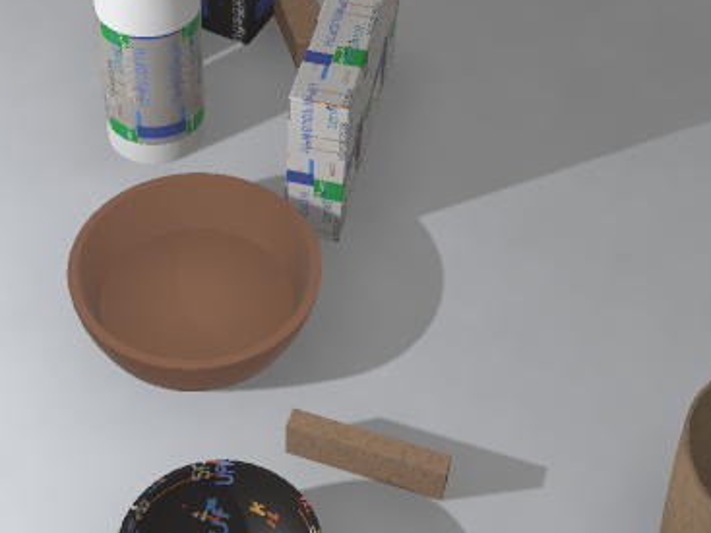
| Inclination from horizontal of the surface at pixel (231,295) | 0° |
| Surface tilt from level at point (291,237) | 76° |
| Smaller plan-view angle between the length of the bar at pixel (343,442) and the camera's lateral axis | 17° |
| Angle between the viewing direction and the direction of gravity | 40° |
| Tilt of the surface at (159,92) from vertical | 0° |
